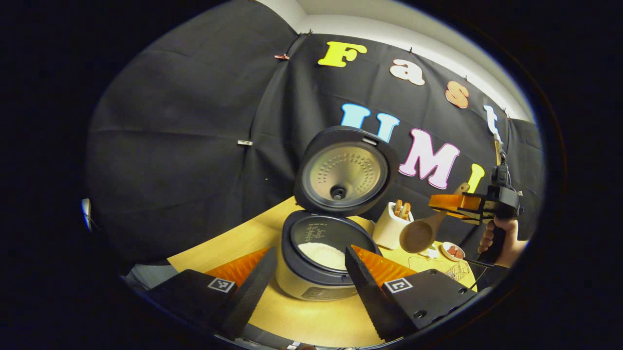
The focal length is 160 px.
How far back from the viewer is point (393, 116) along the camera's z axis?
722 millimetres

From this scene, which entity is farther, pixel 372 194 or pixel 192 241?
pixel 192 241

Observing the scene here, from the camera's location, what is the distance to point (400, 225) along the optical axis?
1.659 feet

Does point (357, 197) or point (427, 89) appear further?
point (427, 89)

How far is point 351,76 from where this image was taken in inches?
29.06

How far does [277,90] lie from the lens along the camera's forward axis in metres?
0.850

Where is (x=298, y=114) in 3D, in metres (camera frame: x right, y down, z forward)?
(-0.082, -0.424, 0.851)

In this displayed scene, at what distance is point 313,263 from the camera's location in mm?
228

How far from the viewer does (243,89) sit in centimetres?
68.3

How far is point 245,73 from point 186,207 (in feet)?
2.924

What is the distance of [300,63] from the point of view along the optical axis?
782mm

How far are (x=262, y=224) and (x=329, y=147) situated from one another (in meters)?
0.407

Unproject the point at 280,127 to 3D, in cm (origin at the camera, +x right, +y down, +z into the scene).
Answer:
(-19.9, -35.2, 89.8)

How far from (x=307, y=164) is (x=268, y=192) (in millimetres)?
718

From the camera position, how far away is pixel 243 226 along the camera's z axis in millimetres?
482

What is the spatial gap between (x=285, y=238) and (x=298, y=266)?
0.256 feet

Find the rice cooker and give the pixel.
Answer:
(319, 262)

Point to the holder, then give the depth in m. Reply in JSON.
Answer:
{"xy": [391, 225], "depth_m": 0.526}

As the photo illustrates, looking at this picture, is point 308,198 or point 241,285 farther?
point 308,198

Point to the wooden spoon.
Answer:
(420,234)
